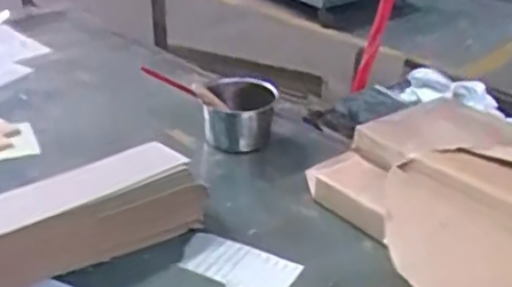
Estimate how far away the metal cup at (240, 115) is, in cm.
113.6
